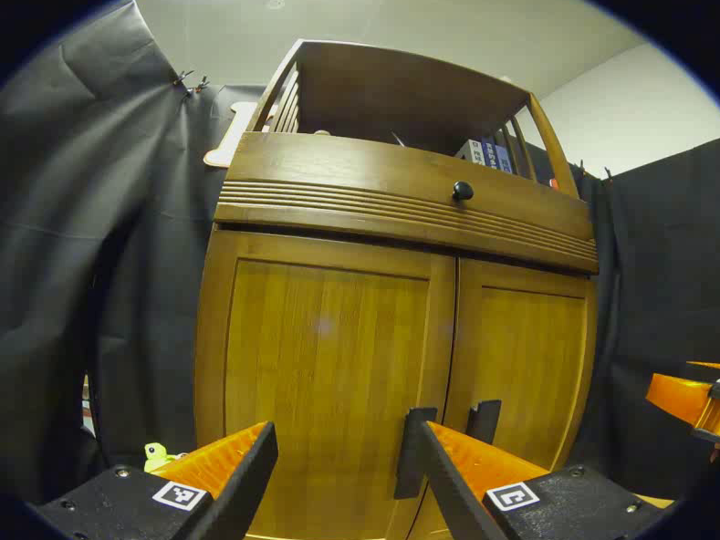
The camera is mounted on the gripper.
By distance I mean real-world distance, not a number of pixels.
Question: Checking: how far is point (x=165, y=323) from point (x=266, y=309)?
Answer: From point (x=165, y=323) to point (x=266, y=309) it is 416 mm.

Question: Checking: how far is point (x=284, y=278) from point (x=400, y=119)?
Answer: From point (x=284, y=278) to point (x=400, y=119) it is 626 mm.

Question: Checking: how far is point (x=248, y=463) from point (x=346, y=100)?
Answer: From point (x=248, y=463) to point (x=346, y=100) it is 772 mm.

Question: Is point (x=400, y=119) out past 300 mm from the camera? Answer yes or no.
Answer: yes

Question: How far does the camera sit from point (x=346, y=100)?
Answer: Seen from the camera, point (x=346, y=100) lies at a depth of 611 mm.

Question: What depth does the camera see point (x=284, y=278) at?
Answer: The z-distance from the camera to point (x=284, y=278) is 265 mm.

